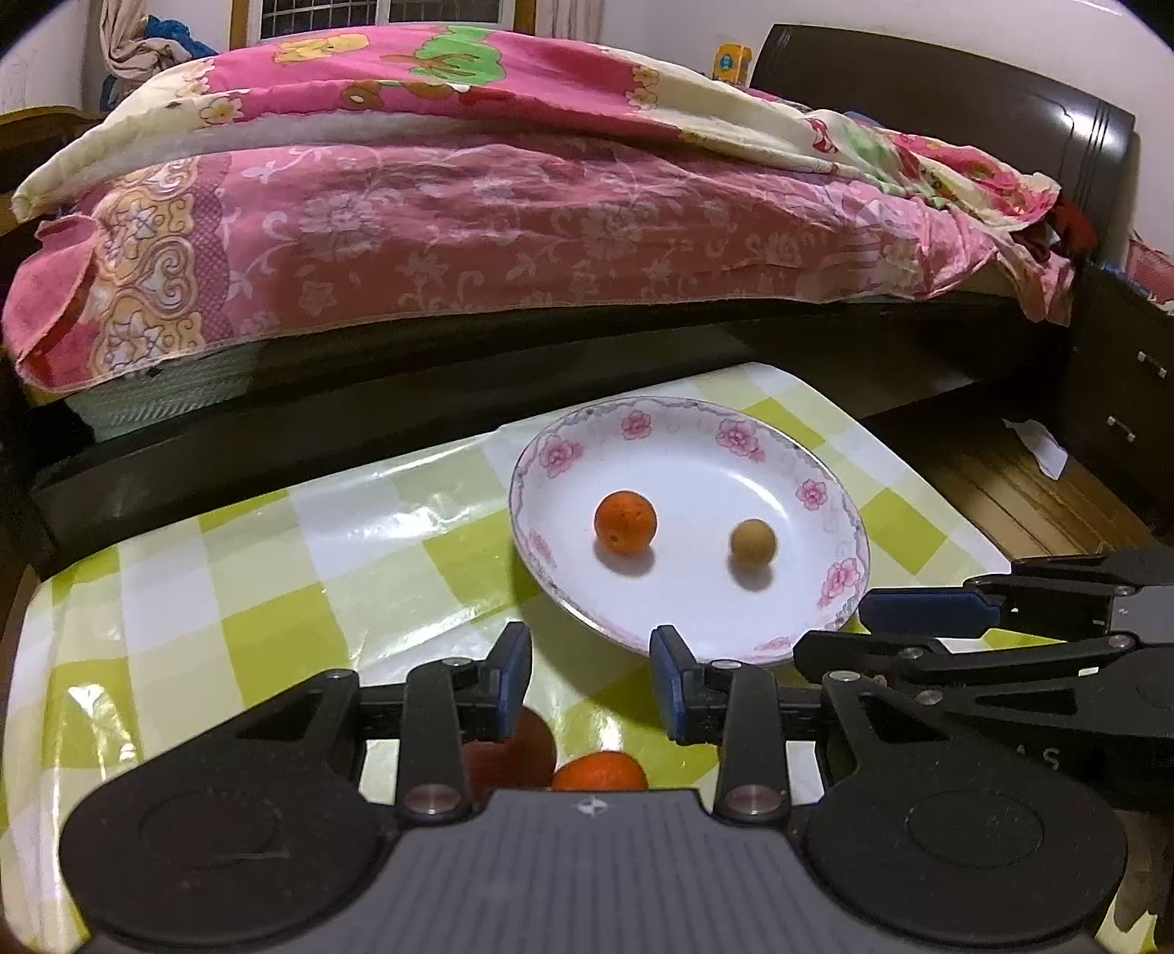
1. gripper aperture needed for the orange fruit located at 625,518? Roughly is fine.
I'd estimate 1 inch.
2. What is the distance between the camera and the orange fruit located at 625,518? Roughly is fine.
Its depth is about 10 inches.
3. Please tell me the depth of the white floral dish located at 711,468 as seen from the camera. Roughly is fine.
It's roughly 12 inches from the lens.
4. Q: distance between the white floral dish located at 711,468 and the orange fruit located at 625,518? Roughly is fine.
It comes to 4 inches.
